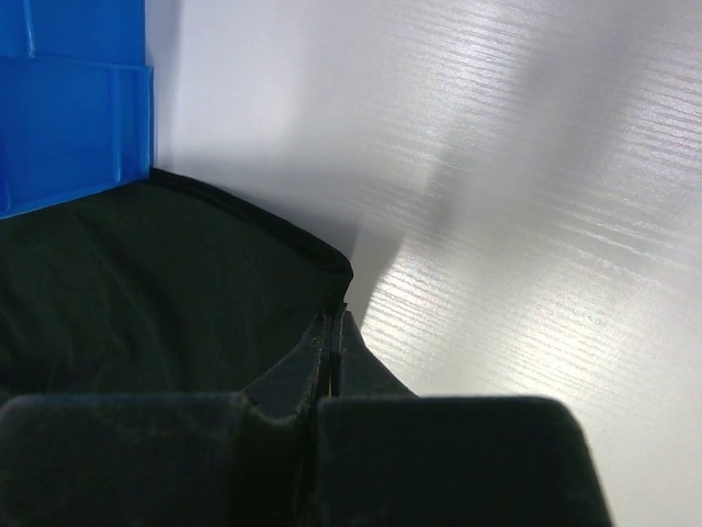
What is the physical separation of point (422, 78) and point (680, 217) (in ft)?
0.33

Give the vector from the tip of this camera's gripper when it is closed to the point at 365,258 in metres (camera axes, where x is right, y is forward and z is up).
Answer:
(0.011, 0.038, 0.023)

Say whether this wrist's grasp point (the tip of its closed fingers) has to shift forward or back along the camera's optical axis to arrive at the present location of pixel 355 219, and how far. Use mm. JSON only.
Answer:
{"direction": "forward", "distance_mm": 33}

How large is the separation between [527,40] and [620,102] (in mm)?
36

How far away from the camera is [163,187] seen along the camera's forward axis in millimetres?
208

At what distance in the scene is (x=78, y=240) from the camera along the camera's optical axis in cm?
24.5

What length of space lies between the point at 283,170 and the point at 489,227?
8.9 centimetres

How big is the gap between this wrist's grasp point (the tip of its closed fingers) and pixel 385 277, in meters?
0.04

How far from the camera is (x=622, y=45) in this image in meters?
0.13

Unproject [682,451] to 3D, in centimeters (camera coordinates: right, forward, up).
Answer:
(13.1, 16.9, -7.4)

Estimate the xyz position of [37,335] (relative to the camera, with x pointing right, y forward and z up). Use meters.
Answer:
(-0.213, 0.287, -0.047)

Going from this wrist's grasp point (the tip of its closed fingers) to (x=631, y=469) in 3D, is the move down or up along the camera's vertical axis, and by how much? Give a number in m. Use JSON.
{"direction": "down", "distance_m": 0.066}

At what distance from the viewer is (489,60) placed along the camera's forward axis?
0.14 m

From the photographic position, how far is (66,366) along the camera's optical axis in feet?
0.93

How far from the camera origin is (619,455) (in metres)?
0.18

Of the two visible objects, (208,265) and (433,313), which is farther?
(208,265)

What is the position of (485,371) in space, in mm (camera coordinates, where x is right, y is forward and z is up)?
(57, 186, -46)

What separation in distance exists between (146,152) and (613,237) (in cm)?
20.0

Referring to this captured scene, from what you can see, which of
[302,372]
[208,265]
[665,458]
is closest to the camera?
[302,372]

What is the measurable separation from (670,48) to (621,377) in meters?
0.12

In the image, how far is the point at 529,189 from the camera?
155 millimetres

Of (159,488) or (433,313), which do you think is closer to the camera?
(159,488)

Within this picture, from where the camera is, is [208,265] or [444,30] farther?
[208,265]

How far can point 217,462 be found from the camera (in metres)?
0.03

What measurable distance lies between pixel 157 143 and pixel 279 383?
0.531 ft

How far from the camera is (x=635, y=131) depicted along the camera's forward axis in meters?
0.14

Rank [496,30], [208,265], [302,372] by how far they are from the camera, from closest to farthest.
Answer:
[302,372] → [496,30] → [208,265]
